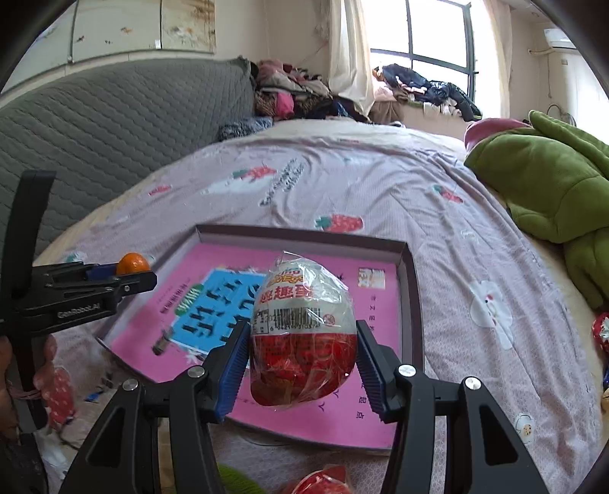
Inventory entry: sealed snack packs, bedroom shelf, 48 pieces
How far away does the spot at x=206, y=165 sit from the point where this was shot, in millimetres? Answer in a sentence.
It's 628 millimeters away.
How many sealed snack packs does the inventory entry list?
48 pieces
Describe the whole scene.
A black gripper holds a red and clear plastic package with a barcode above a pink board with a dark frame, which lies on a bed with a strawberry-patterned sheet. Another black gripper reaches in from the left near a small orange object. Behind them are a grey quilted headboard, piles of clothes, a curtained window and a large green plush item.
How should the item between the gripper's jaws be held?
Gently, without crushing or tearing it
Need depth of the spot at x=386, y=426 from the camera. I need it in millimetres. Tell me briefly.
132 millimeters or so.
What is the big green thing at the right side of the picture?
A plush toy or cushion
